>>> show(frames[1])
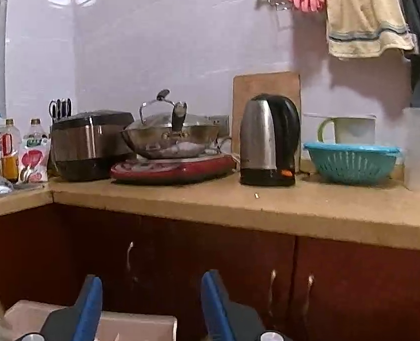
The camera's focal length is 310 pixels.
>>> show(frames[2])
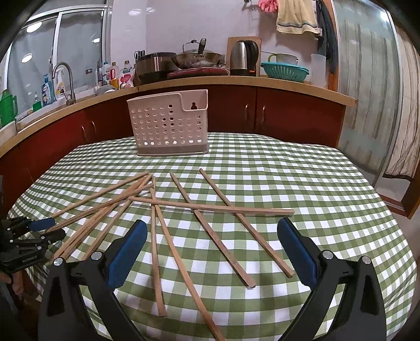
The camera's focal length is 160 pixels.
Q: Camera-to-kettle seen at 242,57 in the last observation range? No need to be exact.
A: 662 millimeters
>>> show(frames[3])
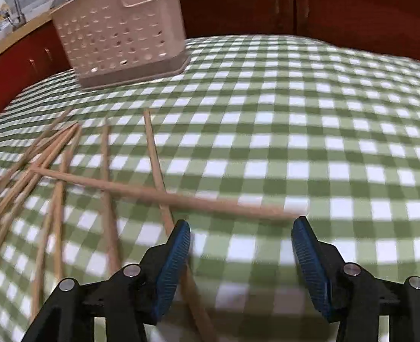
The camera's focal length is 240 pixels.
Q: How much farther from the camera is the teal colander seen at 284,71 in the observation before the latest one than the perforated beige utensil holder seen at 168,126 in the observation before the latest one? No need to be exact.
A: 319 millimeters
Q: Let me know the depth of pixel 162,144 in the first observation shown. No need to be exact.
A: 872 millimeters
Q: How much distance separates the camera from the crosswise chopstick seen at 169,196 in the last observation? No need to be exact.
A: 153 millimeters
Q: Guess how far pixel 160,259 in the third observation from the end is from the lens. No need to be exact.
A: 677 millimeters
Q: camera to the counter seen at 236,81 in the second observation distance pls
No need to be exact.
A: 559 millimeters
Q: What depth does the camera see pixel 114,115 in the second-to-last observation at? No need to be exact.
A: 744 millimeters
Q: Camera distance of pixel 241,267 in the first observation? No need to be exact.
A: 582 millimeters
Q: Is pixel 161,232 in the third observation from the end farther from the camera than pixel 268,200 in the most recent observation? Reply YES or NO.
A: YES
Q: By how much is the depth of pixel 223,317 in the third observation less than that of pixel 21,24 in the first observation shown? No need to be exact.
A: 1142 millimeters
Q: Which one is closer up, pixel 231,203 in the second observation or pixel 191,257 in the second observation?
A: pixel 191,257 in the second observation
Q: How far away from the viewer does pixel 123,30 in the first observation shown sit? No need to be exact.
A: 1367 millimeters
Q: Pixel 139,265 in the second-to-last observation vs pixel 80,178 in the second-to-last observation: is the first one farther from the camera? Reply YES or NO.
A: NO
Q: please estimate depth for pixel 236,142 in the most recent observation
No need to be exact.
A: 180 millimeters
